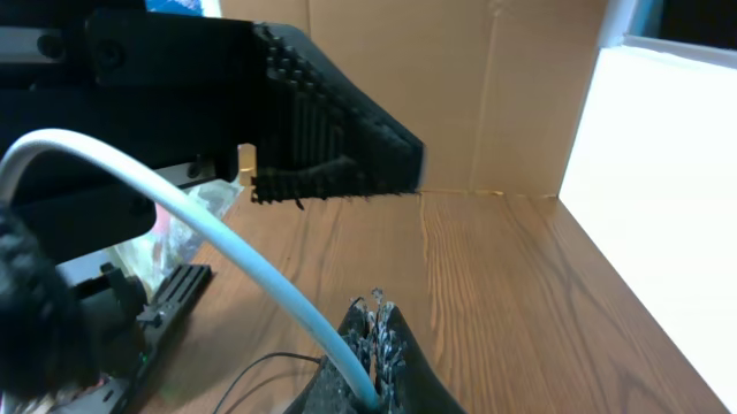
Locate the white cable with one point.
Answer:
(230, 244)

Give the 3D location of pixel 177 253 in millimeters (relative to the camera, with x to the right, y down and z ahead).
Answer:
(-553, 144, 1100)

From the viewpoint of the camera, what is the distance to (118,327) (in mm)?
425

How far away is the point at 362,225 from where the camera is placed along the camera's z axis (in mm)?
825

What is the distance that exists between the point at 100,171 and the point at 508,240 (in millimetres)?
762

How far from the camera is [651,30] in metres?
0.709

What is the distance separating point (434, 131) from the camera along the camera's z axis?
889 mm

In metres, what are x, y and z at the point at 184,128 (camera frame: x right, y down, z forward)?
(-0.063, -0.027, 0.130)

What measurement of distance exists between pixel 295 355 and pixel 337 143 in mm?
475

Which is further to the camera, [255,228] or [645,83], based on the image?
[255,228]

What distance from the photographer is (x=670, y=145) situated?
574mm

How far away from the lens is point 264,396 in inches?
18.63

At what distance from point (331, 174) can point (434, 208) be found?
0.783 m

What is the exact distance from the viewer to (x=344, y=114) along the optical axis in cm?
11.5

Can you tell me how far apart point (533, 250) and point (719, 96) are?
0.367 meters

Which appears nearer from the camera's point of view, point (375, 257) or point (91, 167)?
point (91, 167)

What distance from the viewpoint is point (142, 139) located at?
12.0 cm

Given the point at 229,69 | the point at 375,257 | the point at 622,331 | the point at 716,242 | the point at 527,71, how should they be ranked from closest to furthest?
the point at 229,69 → the point at 716,242 → the point at 622,331 → the point at 375,257 → the point at 527,71
